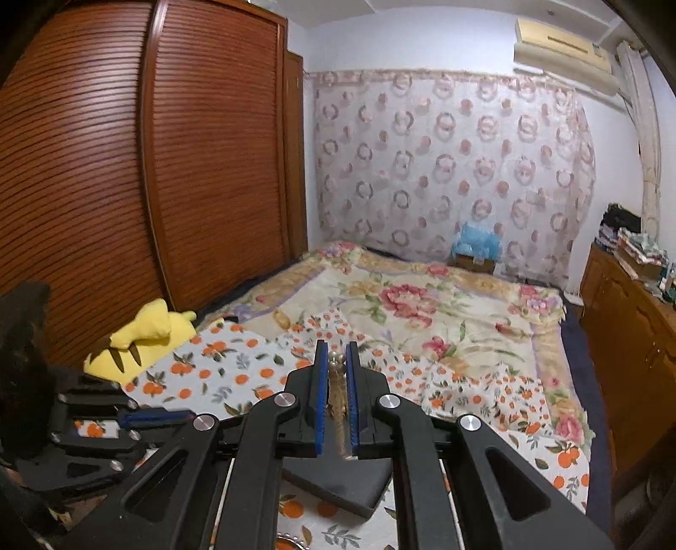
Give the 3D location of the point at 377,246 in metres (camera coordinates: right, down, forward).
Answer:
(0.354, -0.332, 2.212)

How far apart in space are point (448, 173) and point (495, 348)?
1.420 m

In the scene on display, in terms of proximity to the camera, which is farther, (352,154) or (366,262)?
(352,154)

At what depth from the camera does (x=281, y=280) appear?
1138 mm

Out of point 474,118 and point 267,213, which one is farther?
point 474,118

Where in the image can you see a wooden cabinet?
[625, 322]

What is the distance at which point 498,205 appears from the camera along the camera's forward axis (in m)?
1.596

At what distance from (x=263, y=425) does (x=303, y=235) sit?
2.314 m

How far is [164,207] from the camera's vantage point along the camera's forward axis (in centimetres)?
72.8

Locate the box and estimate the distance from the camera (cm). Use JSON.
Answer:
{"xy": [339, 481], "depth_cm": 21.8}

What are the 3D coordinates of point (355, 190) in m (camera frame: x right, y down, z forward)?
(0.154, -0.798, 2.093)

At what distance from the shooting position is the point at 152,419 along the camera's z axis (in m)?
0.123

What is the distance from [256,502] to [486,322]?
107.8 cm

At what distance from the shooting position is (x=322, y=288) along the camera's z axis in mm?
1152

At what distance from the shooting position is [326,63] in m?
1.670

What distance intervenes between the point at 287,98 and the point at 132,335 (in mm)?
1265

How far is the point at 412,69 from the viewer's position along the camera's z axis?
1409mm

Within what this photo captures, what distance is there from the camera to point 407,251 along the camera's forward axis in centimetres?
210.3

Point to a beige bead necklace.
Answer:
(336, 391)

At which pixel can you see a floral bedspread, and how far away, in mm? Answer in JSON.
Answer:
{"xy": [422, 304], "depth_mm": 1056}

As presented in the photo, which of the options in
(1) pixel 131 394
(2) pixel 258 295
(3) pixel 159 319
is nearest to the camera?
(1) pixel 131 394

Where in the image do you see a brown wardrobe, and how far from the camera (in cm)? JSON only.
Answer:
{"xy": [127, 190], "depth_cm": 61.2}
